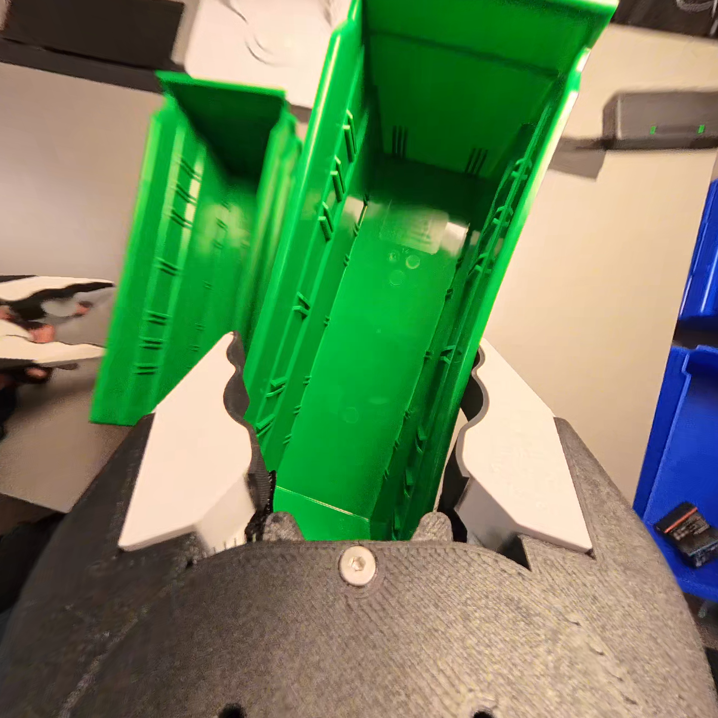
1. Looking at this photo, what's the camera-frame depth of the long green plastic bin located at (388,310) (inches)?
8.8
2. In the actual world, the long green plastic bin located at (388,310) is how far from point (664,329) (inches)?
14.1
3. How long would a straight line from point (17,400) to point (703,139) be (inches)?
35.4
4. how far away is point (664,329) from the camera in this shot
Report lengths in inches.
13.9
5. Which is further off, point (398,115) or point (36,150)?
point (36,150)
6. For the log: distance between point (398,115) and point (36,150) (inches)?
20.8
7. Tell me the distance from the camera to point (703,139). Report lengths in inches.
13.4
